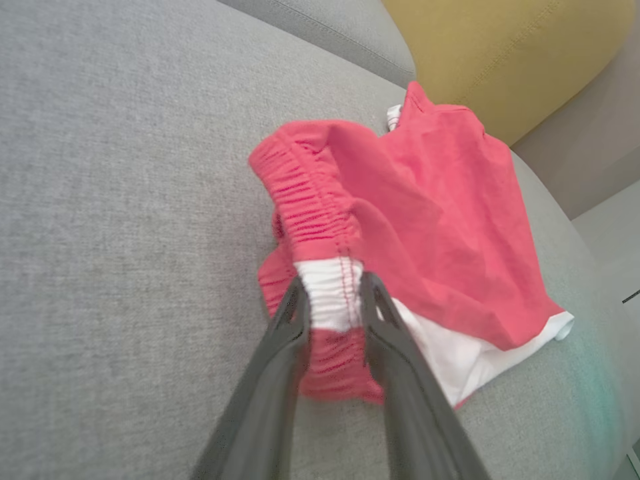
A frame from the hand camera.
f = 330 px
For this image, determine the depth of pixel (306, 306). In centimeters, please.
=> 8.8cm
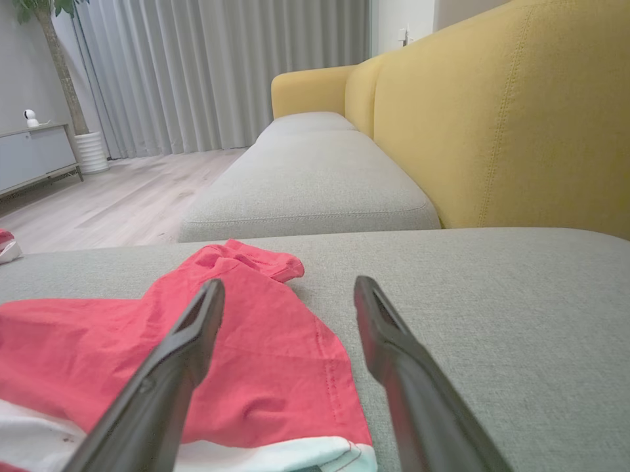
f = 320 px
For this image, determine the depth of pixel (291, 343). In centimeters, please.
=> 21.9cm
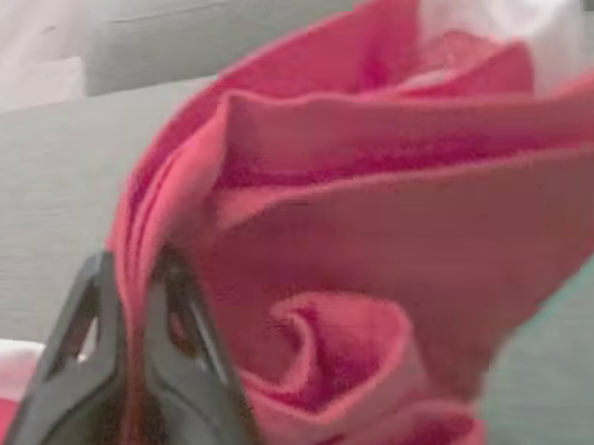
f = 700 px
For this image, determine the depth of pixel (348, 75). In centimeters, please.
=> 12.3cm
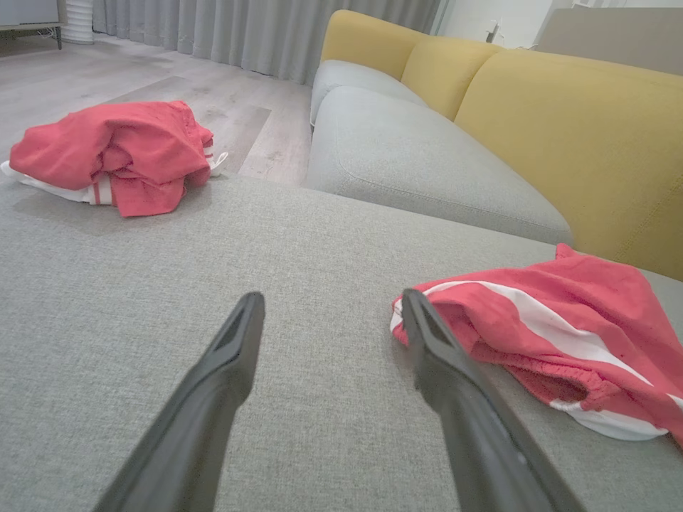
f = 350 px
For this image, determine the depth of pixel (340, 382). In centimeters, please.
=> 20.9cm
